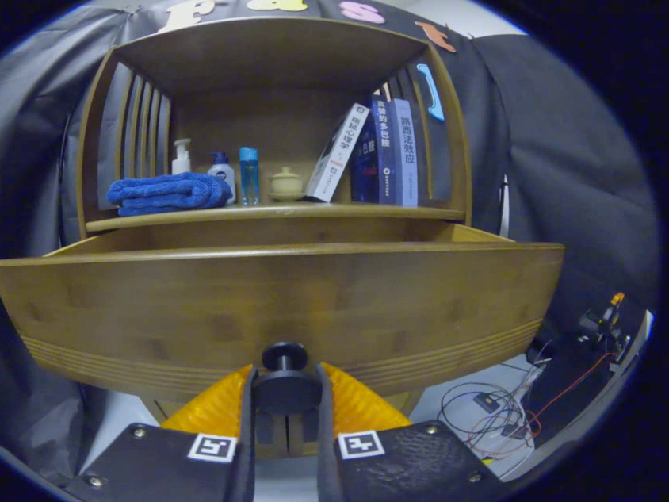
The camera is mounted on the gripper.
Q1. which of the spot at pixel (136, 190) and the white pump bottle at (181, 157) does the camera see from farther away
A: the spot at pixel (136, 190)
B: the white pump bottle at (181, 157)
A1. B: the white pump bottle at (181, 157)

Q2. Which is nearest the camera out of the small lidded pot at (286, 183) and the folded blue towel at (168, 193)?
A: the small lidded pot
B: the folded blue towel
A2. B: the folded blue towel

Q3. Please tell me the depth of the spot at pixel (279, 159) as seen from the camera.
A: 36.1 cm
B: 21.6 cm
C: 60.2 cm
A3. C: 60.2 cm

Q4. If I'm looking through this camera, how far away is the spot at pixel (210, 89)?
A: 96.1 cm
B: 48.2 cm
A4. B: 48.2 cm

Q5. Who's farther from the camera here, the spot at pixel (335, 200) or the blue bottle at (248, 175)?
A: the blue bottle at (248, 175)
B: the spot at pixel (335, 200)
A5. B: the spot at pixel (335, 200)

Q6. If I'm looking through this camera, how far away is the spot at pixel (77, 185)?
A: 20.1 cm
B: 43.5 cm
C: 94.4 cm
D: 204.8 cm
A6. A: 20.1 cm

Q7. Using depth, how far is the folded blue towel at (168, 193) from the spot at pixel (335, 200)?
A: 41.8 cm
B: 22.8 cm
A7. A: 41.8 cm

